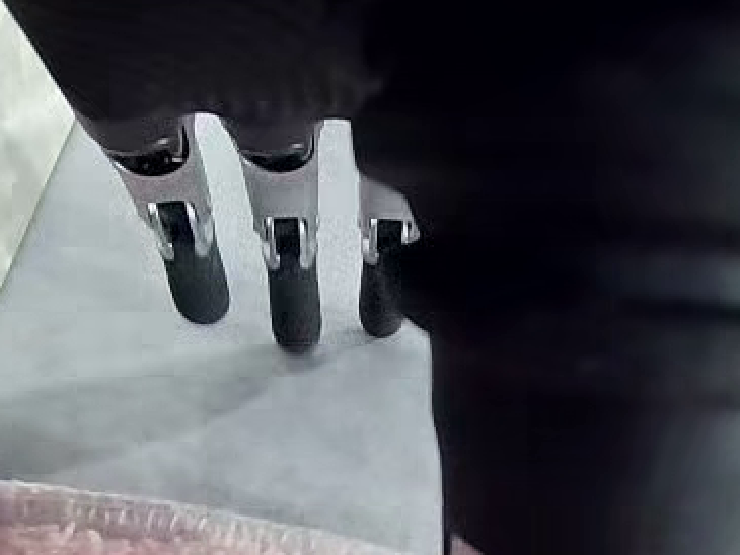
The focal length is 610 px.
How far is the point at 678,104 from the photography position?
45 millimetres

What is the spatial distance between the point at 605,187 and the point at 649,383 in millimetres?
15

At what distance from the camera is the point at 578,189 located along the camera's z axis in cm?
4.8

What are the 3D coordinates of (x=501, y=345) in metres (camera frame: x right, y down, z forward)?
(0.011, 0.006, 0.052)

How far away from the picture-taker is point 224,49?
74 mm

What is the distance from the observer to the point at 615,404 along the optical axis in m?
0.048

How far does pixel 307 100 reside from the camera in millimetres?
79

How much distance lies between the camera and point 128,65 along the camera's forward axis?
79mm

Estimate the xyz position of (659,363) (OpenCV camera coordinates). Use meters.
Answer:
(0.021, 0.006, 0.044)

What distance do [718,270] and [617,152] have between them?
1.1 centimetres

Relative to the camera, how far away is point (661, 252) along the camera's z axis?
45mm

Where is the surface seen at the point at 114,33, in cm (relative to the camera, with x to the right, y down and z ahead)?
(-3.0, -2.8, 7.4)

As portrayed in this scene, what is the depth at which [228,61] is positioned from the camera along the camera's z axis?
0.075 meters

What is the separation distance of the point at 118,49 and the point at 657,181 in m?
0.063

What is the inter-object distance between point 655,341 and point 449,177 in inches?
0.86

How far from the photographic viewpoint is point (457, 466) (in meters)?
0.059
